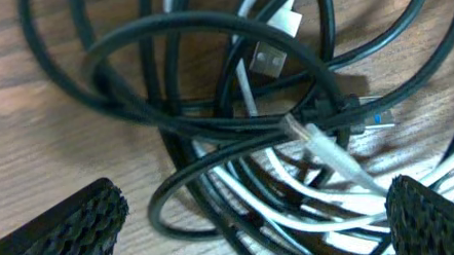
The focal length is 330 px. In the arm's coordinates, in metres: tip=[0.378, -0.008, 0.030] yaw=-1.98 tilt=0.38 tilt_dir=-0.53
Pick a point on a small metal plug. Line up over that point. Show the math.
Small metal plug: pixel (272, 59)
Spot straight below the gripper: (247, 159)
Gap right in the picture ~ 0.009 m
Gap up in the picture ~ 0.039 m
Picture right, in the arm's axes = (cos(yaw), sin(yaw)) = (cos(-1.98), sin(-1.98)) = (-0.398, -0.917)
Picture up, in the arm's axes = (-sin(yaw), cos(yaw)) = (0.917, -0.398)
Move = gap right * picture right + gap up * picture up = 0.009 * (-0.398, -0.917) + 0.039 * (0.917, -0.398) = (0.032, -0.024) m
Target = tip + move = (0.378, -0.008) + (0.032, -0.024) = (0.410, -0.032) m
Distance to move = sqrt(0.032**2 + (-0.024)**2) = 0.040 m
Lined up to begin with (within 0.02 m)? 0.040 >= 0.02, so no
